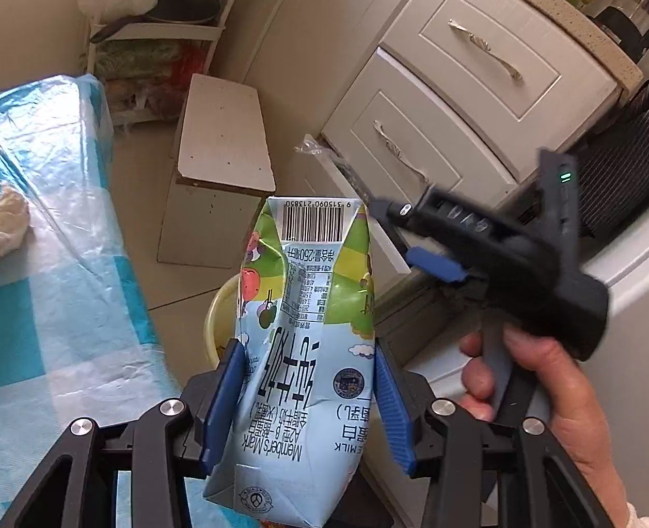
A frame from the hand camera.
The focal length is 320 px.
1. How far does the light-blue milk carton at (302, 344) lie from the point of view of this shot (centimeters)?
11.2cm
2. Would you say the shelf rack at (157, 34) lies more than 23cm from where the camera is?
Yes
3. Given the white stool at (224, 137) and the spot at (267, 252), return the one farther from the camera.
The white stool at (224, 137)
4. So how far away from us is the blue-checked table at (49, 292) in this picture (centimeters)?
12.2cm
